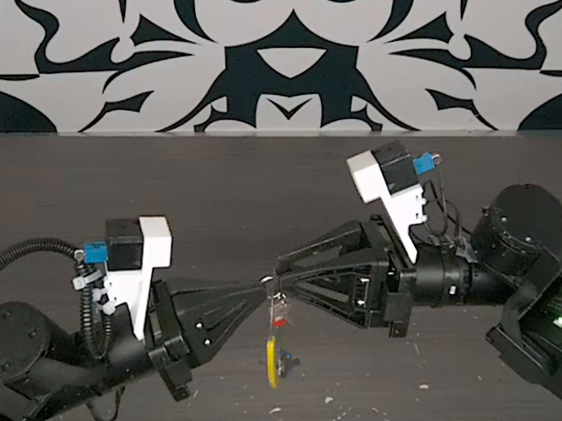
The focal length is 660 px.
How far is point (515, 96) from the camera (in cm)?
121.5
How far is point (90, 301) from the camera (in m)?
0.488
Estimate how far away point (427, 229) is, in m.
0.539
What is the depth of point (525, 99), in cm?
121.9
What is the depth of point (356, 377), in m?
0.934
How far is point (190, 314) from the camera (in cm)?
51.6
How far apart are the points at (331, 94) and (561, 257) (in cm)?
78.2
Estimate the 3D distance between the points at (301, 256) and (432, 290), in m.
0.111
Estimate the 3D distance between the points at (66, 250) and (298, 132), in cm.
82.5
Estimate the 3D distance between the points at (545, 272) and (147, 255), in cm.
29.4
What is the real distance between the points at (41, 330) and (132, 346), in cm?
8.4
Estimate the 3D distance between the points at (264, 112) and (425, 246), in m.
0.728
